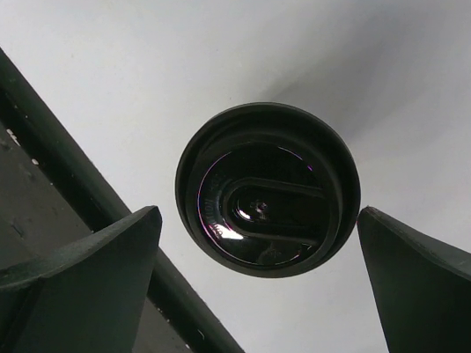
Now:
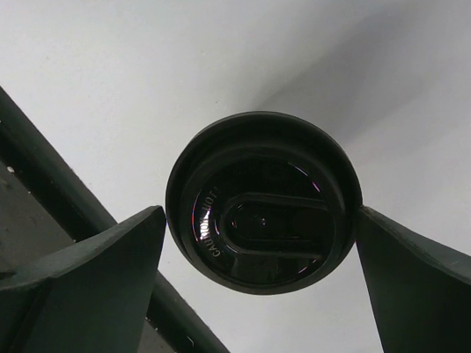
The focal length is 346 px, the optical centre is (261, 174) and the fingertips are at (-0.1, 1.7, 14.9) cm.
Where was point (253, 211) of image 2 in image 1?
[255, 195]
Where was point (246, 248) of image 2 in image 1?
[247, 231]
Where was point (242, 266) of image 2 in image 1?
[243, 247]
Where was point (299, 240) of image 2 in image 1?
[297, 226]
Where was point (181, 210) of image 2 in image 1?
[188, 193]
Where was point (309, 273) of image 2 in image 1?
[304, 258]
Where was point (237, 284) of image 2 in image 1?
[238, 265]
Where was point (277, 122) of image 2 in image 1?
[282, 113]
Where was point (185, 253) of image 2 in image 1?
[191, 233]
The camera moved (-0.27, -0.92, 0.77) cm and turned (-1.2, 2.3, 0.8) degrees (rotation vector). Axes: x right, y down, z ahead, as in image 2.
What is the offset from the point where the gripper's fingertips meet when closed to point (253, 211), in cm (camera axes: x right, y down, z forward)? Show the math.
In image 1: (255, 195)
Lens distortion: small
Corrected for the turn = (255, 195) rotated by (1.2, -2.3, -0.8) degrees = (241, 188)
Disparity in y = 188 - 211 = -23 px
Pixels from centre = 188 - 174 = 14 px
Depth = (focal length × move down - pixels from centre × move ahead) / disparity = (346 × (-0.92) - 14 × 0.77) / (-23) = (-318.32 - 10.78) / (-23) = -329.1 / (-23) = 14.3 cm
Right of the camera = (x - centre x) × depth / focal length = (253 - 261) × 14.3 / 346 = -0.3 cm
Down from the camera = (y - centre y) × depth / focal length = (211 - 174) × 14.3 / 346 = 1.5 cm
Offset = (right, down, depth) - fingertips = (-0.3, 1.5, 14.3) - (-0.1, 1.7, 14.9) = (-0.2, -0.2, -0.6) cm
Is that point where the fingertips would close? yes
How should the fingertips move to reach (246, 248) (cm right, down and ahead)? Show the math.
In image 1: (247, 231)
Lens distortion: small
Corrected for the turn = (247, 231) rotated by (1.2, -2.3, -0.8) degrees = (234, 224)
Disparity in y = 224 - 248 = -24 px
Pixels from centre = 224 - 174 = 50 px
Depth = (focal length × move down - pixels from centre × move ahead) / disparity = (346 × (-0.92) - 50 × 0.77) / (-24) = (-318.32 - 38.5) / (-24) = -356.82 / (-24) = 14.9 cm
Right of the camera = (x - centre x) × depth / focal length = (246 - 261) × 14.9 / 346 = -0.6 cm
Down from the camera = (y - centre y) × depth / focal length = (248 - 174) × 14.9 / 346 = 3.2 cm
Offset = (right, down, depth) - fingertips = (-0.6, 3.2, 14.9) - (-0.1, 1.7, 14.9) = (-0.5, 1.5, 0.0) cm
Is that point where the fingertips would close? yes
